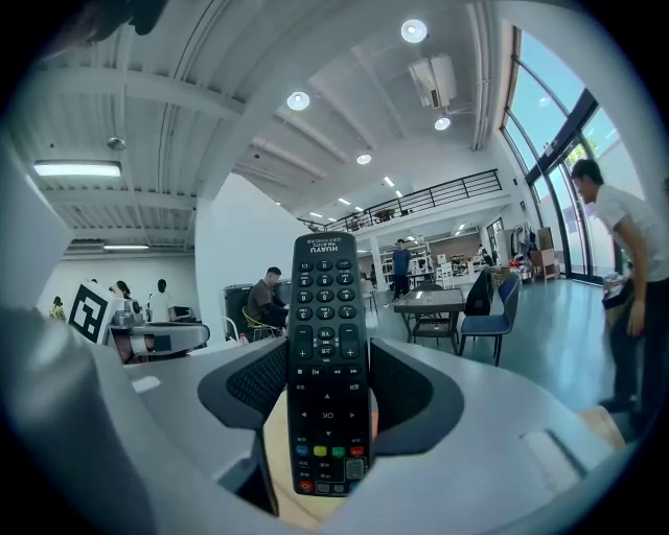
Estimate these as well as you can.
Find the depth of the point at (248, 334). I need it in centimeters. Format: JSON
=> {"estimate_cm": 222.4}
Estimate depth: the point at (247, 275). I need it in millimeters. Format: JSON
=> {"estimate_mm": 2618}
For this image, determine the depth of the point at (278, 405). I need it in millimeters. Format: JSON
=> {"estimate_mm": 562}
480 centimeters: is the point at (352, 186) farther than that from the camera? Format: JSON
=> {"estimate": true}
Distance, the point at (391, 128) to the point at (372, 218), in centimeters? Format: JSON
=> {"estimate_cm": 371.4}
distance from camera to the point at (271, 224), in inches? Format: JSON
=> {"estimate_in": 136.3}
